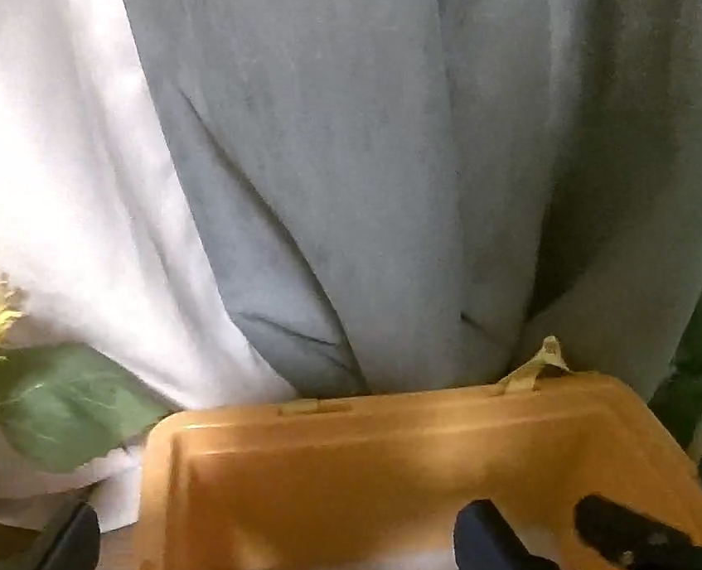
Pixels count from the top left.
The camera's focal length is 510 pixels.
Find which of the spot at pixel x=579, y=491 and the spot at pixel x=164, y=104 lies farther from the camera. Tell me briefly.
The spot at pixel x=579, y=491 sits farther back.
how far between the spot at pixel x=579, y=491 and the spot at pixel x=304, y=130
A rough figure will do. Tell me briefly.
Roughly 11 inches in a straight line.
By what amount is the spot at pixel x=355, y=332 deeper than the spot at pixel x=97, y=272? A rough figure will do. Tell me briefly.
Close to 2 inches.
Find which of the spot at pixel x=464, y=358 and the spot at pixel x=341, y=241 lies farther from the camera. Tell me briefly.
The spot at pixel x=464, y=358 is farther.
Please verify whether the lens is less than 4.7 inches from the spot at pixel x=304, y=130.
No.
Any idea how far the spot at pixel x=355, y=332 is from the spot at pixel x=97, y=272? A rough figure will do. Tell me briefly.
Around 6 inches, point to point.
